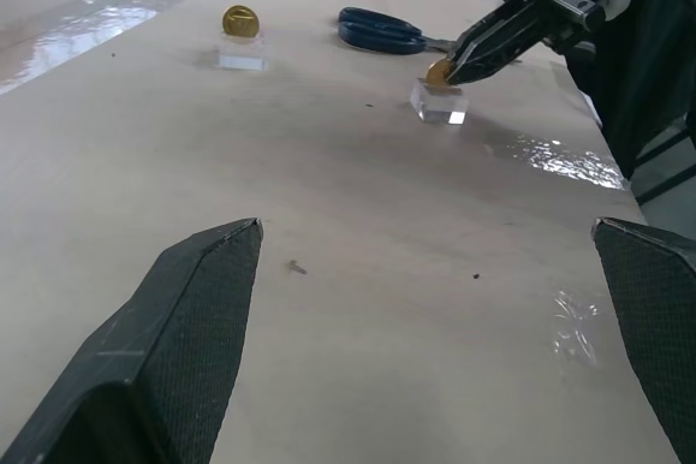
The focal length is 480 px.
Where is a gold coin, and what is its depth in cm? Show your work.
Location: (238, 22)
Opposite edges: (222, 21), (257, 21)
Span in pixels = 257 − 222 = 35 px
True span ≈ 2.2 cm
Depth = focal length × true span ÷ span in pixels = 480 × 2.2 ÷ 35 = 30.2 cm
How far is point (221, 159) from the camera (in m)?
0.22
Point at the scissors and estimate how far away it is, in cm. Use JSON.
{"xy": [367, 30], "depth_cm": 39.3}
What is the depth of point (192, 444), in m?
0.07
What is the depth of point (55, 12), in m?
0.31
